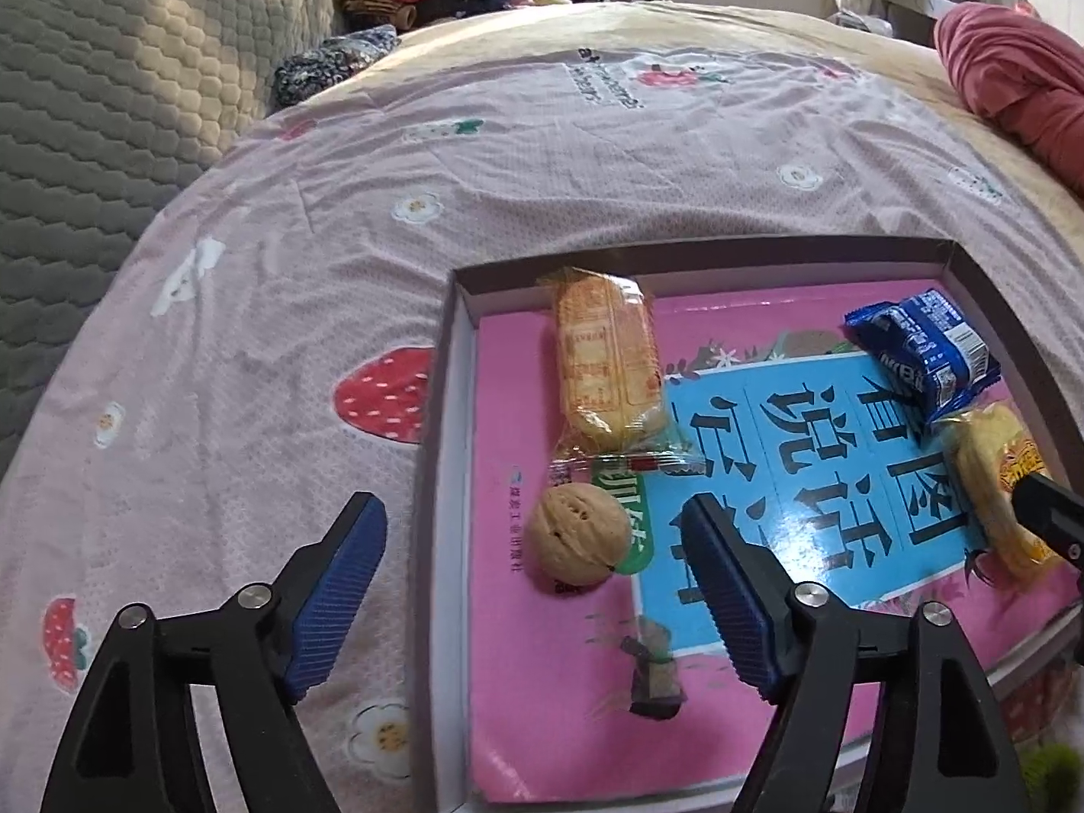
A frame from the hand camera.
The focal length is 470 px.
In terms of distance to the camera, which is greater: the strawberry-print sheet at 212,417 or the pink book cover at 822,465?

strawberry-print sheet

